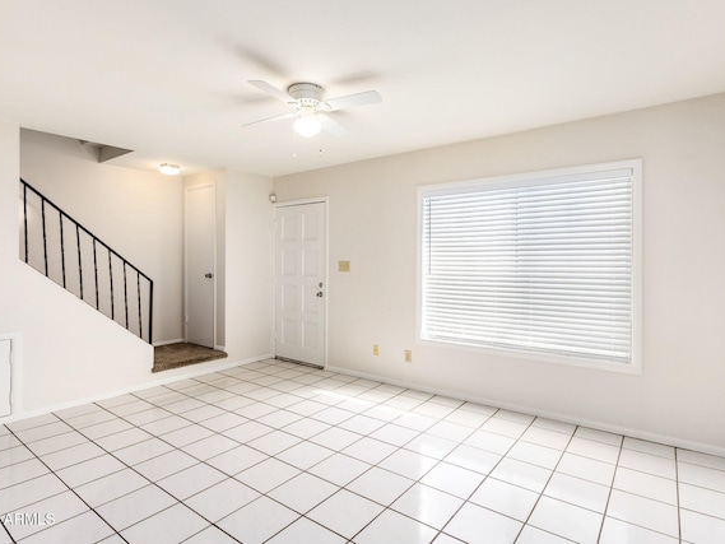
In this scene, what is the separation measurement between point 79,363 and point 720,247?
549 cm

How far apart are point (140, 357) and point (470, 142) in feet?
13.6

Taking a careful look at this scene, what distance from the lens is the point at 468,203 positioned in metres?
3.99

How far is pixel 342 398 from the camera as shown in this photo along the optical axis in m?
4.12

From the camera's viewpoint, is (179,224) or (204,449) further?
(179,224)

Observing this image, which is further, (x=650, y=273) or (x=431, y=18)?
(x=650, y=273)

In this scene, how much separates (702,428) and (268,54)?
12.7 ft

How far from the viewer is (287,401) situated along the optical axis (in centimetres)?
400

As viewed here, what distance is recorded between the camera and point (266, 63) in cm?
244

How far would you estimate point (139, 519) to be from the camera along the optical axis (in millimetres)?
2182

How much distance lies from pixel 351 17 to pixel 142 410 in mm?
3700

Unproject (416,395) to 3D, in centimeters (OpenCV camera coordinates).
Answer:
(56, 129, 420)

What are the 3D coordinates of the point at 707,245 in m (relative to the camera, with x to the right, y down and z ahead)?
(2.47, -0.19, 2.84)

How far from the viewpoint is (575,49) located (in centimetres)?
224

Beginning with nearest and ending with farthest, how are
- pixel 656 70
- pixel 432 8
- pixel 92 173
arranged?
1. pixel 432 8
2. pixel 656 70
3. pixel 92 173

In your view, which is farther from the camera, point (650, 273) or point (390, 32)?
point (650, 273)

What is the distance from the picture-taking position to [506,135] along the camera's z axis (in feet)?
12.2

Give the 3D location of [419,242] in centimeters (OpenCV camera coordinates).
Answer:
(61, -31, 429)

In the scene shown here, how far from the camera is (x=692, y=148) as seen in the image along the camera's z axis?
2895mm

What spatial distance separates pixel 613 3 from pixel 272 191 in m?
4.61

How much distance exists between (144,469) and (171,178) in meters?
4.27

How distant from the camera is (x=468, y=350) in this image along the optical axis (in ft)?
13.0

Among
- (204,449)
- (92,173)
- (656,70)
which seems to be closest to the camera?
(656,70)
